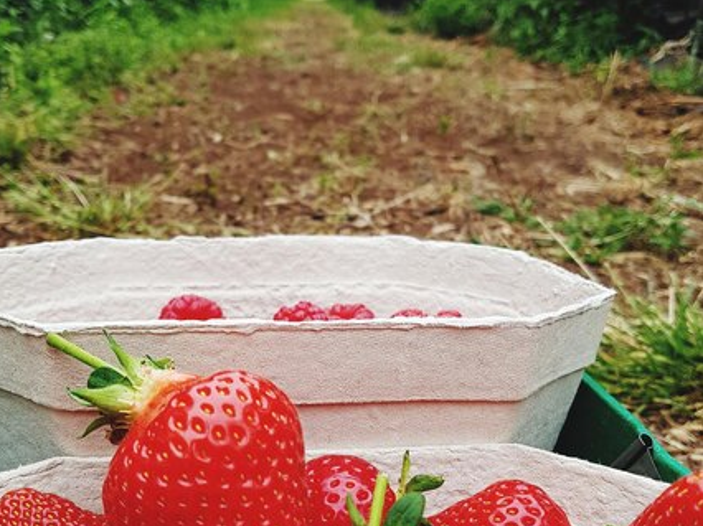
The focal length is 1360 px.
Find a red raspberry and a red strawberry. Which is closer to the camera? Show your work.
Red raspberry: pixel (190, 309), depth ~ 36.5 cm
Red strawberry: pixel (207, 479), depth ~ 23.4 cm
Compare the depths: 23.4 < 36.5
Answer: red strawberry
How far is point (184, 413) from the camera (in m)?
0.235
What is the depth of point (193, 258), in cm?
40.3
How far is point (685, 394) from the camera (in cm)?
45.1
